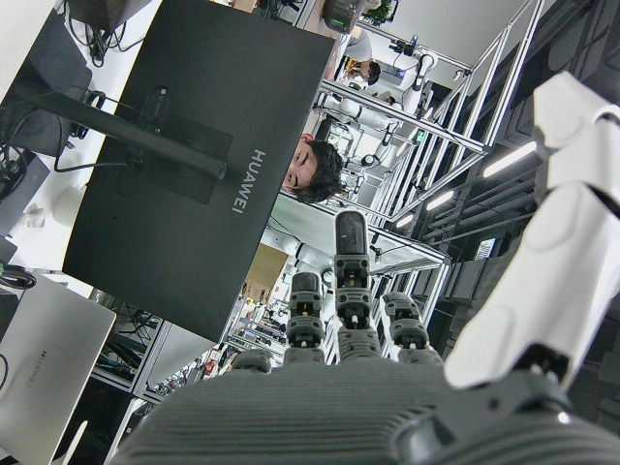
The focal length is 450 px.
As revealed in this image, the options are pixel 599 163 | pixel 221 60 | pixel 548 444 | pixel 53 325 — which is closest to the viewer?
pixel 548 444

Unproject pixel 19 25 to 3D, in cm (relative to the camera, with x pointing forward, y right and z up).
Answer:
(53.2, -34.8, 25.1)

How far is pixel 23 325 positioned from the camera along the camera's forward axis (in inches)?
33.29

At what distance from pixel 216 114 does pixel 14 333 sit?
567 millimetres

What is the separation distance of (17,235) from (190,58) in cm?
43.8

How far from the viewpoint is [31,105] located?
678mm

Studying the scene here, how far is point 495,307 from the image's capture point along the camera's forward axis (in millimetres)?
99

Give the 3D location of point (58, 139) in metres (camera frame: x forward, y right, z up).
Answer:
(0.794, -0.448, 0.170)

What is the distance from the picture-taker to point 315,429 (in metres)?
0.101

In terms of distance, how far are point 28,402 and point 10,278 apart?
0.887ft

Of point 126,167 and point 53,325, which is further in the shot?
point 53,325

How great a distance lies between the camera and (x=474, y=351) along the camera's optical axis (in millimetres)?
98

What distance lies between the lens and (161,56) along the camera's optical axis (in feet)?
2.503

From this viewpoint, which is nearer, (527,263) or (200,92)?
(527,263)

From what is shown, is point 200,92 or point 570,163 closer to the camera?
point 570,163

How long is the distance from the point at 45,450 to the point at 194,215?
1.639 ft

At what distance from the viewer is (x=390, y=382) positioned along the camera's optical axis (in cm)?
11.5

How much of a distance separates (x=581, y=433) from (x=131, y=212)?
76.0cm

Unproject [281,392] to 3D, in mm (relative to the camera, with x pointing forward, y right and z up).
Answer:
(112, -7, -39)

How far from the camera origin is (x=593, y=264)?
9.4cm

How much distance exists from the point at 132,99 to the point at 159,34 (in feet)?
0.397

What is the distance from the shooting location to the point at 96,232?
30.04 inches

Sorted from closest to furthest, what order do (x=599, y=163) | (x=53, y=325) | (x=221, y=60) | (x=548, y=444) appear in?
(x=548, y=444)
(x=599, y=163)
(x=221, y=60)
(x=53, y=325)
